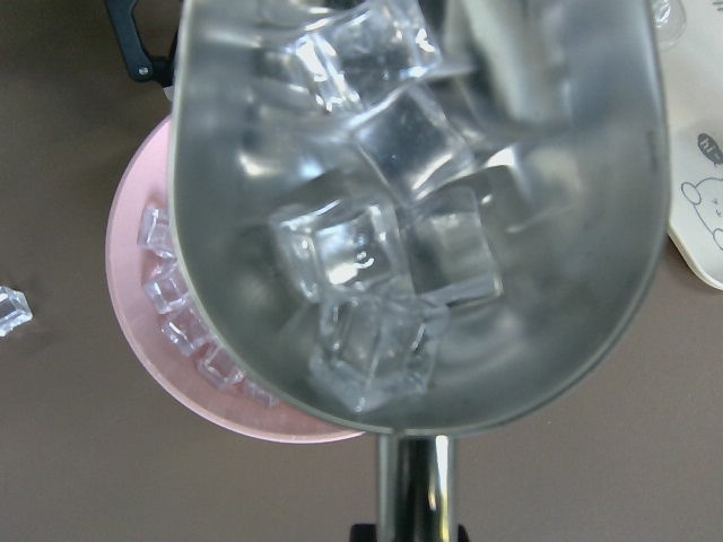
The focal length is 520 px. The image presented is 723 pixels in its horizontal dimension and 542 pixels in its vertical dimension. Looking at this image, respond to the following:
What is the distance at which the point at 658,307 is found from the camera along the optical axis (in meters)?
0.38

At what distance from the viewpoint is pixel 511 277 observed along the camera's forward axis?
0.10 metres

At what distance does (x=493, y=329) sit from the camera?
3.82 inches

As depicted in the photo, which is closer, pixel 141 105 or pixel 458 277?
pixel 458 277

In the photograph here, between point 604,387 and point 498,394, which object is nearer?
point 498,394

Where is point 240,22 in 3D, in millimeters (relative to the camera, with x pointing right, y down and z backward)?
(-25, -50, -105)

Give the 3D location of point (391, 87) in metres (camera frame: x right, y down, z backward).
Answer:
(0.006, -0.037, -0.106)

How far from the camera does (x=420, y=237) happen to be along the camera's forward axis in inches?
3.91

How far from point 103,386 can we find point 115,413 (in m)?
0.02

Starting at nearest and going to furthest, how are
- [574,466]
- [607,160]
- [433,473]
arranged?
[433,473], [607,160], [574,466]

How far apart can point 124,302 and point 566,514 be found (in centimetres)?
29.5

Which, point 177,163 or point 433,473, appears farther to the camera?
point 177,163

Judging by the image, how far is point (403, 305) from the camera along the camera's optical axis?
3.69 inches

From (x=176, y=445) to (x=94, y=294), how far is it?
11.5 centimetres

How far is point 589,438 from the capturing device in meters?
0.35

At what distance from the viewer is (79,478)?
1.044ft

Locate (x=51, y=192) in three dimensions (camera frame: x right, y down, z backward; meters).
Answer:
(-0.218, -0.054, -0.365)

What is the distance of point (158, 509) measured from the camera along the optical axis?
316mm

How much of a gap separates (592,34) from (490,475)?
0.28m

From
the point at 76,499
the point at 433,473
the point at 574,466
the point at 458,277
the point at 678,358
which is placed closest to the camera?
the point at 433,473

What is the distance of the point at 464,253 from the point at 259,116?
0.161 feet

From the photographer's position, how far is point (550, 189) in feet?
0.35

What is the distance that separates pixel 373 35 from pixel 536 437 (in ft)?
1.01
